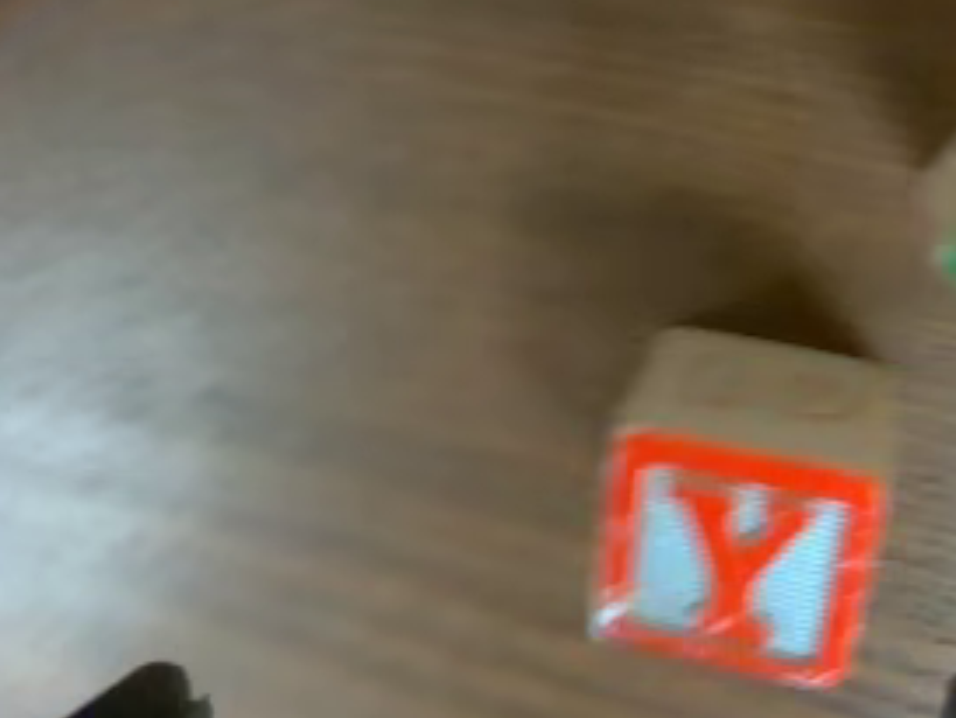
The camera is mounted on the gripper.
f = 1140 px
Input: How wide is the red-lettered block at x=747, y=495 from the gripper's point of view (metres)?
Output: 0.031 metres
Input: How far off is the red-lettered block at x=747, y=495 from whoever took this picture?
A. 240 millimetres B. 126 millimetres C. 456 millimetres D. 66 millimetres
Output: B.
